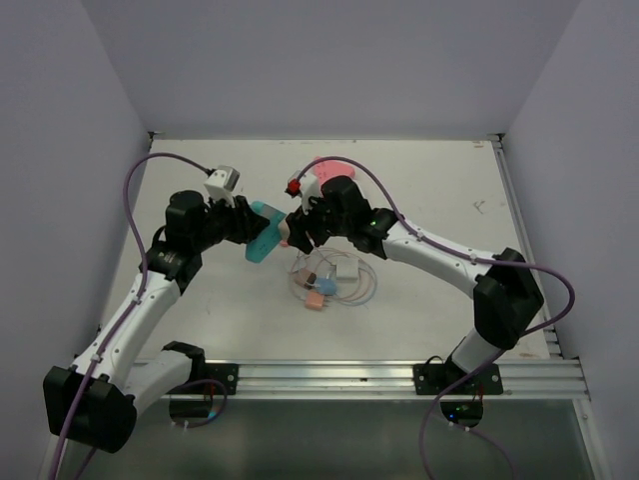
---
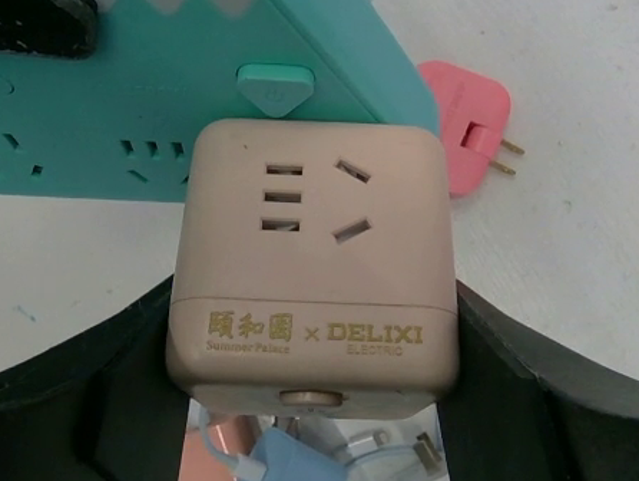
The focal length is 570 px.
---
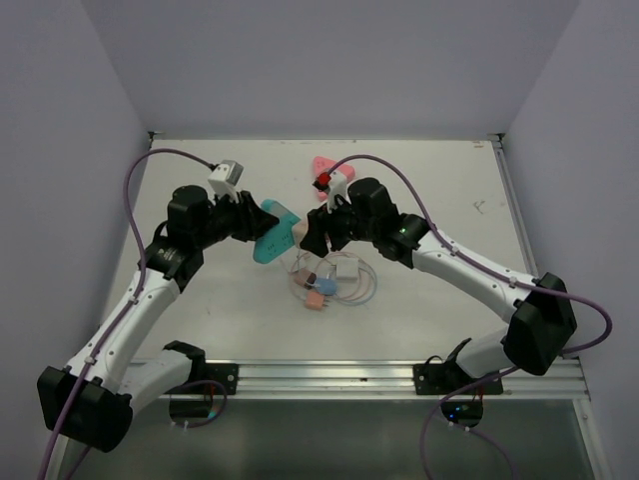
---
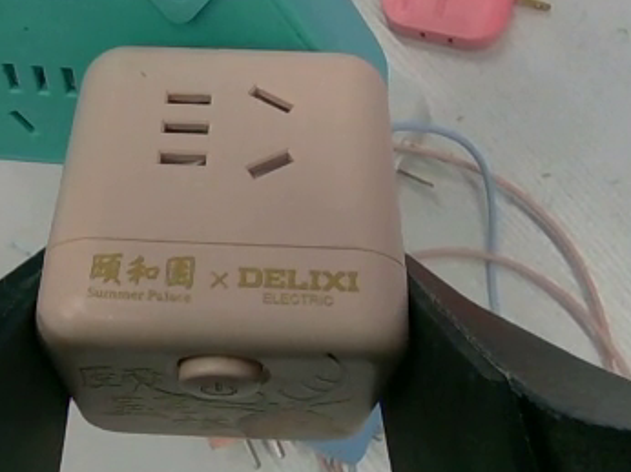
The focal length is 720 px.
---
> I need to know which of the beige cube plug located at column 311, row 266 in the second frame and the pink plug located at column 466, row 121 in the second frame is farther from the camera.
The pink plug.
